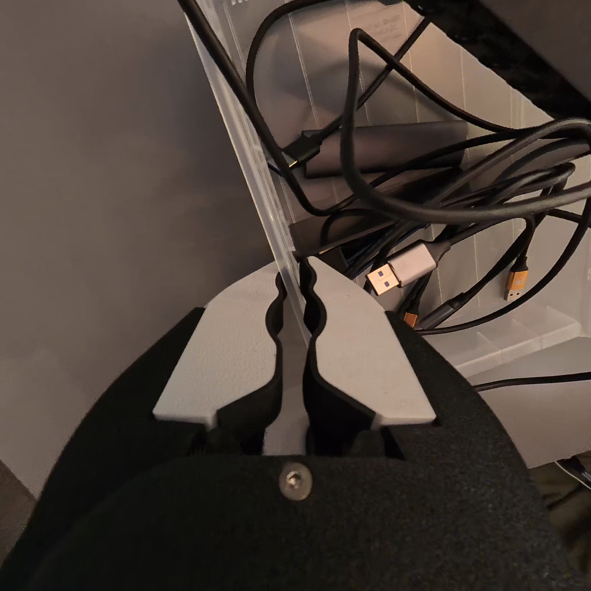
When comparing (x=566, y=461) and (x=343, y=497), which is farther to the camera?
(x=566, y=461)

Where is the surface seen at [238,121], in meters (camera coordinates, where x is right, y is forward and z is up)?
(-0.021, 0.100, 0.063)

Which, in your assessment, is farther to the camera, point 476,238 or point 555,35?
point 476,238

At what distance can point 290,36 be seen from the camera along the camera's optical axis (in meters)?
0.162

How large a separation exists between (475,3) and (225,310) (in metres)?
0.133

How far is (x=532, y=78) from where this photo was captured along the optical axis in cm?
11.1

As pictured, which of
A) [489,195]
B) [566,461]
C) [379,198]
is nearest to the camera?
[379,198]

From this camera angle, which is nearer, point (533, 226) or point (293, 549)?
point (293, 549)

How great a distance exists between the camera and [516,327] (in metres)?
0.249

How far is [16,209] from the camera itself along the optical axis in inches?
7.04

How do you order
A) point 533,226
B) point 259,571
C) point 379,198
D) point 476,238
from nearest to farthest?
point 259,571 < point 379,198 < point 533,226 < point 476,238

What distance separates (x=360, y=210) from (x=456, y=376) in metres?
0.111

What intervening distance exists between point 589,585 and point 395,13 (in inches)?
24.89

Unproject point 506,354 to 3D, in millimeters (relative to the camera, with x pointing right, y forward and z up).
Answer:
(174, 234, -48)

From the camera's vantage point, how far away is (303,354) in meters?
0.251

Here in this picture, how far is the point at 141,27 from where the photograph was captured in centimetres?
15.1

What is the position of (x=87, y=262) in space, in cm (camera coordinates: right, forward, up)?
(-14.3, 19.8, 2.4)

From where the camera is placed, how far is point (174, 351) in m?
0.080

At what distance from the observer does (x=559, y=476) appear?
1.436 feet

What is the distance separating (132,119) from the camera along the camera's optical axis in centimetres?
16.8

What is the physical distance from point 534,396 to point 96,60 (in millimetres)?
478

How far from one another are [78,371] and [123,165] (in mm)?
163

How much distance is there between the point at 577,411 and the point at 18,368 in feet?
1.834
